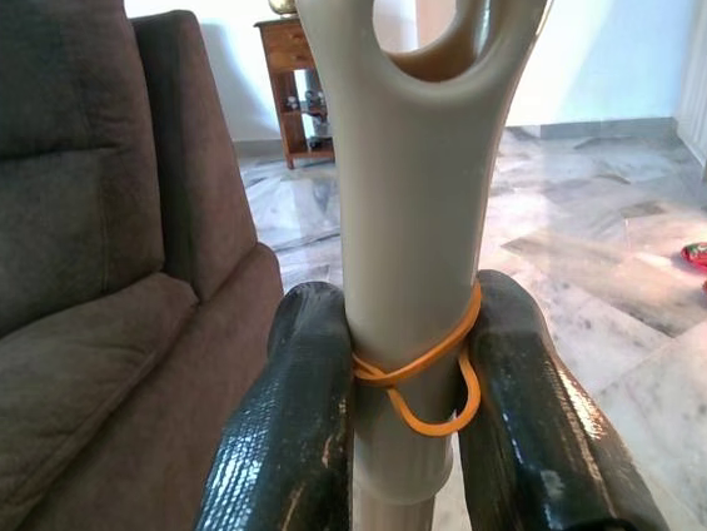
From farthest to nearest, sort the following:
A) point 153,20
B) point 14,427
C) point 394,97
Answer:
point 153,20 > point 14,427 > point 394,97

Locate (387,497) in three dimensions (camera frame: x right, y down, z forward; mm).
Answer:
(7, 48, 104)

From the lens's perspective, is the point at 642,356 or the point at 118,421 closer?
the point at 118,421

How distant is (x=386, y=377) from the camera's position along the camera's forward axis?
0.251 ft

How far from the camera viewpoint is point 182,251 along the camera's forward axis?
2.524 feet

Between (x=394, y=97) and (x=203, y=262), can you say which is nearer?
(x=394, y=97)

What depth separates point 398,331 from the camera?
7.3 cm

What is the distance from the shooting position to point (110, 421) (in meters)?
0.56

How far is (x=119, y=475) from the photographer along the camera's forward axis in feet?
1.85

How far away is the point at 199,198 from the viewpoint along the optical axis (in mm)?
786

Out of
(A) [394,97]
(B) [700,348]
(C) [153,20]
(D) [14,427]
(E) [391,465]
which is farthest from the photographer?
(B) [700,348]

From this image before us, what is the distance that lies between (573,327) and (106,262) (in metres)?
1.06

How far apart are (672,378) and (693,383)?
0.128 ft

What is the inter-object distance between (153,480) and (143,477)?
0.02 m

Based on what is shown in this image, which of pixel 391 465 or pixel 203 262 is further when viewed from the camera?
pixel 203 262

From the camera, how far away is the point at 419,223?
0.213 ft

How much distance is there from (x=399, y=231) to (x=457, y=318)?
1.8cm

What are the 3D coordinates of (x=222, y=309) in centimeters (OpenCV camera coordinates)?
(-20.3, 6.9, 79.5)

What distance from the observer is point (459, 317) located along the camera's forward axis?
0.07m

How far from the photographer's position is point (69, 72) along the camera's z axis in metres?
0.60

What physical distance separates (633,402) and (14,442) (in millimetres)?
1055

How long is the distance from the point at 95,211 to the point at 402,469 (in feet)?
2.13

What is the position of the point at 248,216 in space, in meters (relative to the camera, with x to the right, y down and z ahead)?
(-0.179, -0.084, 0.879)
